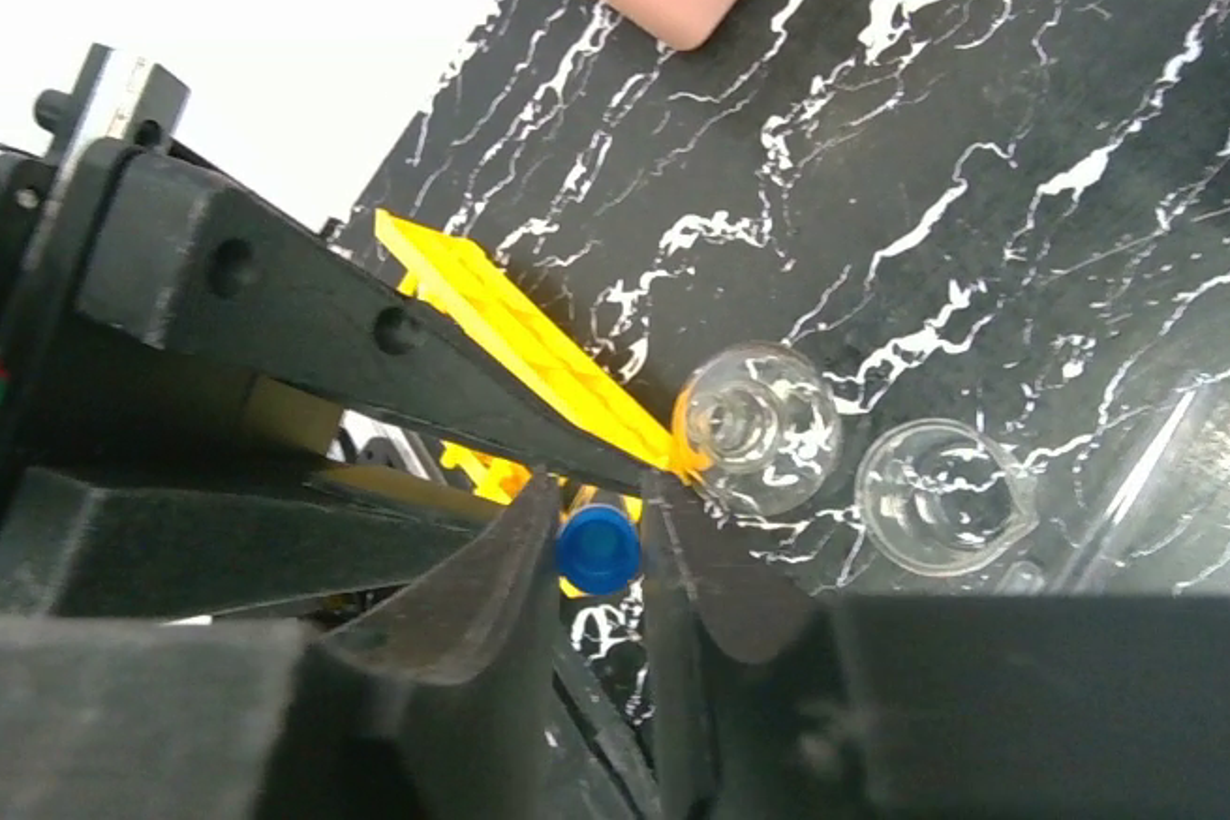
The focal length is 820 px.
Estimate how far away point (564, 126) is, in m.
0.517
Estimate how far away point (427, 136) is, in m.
0.589
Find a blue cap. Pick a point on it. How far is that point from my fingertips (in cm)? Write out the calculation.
Where the fingertips would meet: pixel (570, 474), depth ≈ 14.9 cm
Blue cap: pixel (599, 550), depth ≈ 12.4 cm
Ahead = object depth − fingertip depth = 12.4 − 14.9 = -2.5 cm
Right of the fingertips ≈ 0.6 cm
Down from the fingertips ≈ 0.9 cm
Distance = √(ahead² + right² + down²) = √((-2.5)² + 0.6² + 0.9²) = 2.7 cm
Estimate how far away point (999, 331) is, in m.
0.357
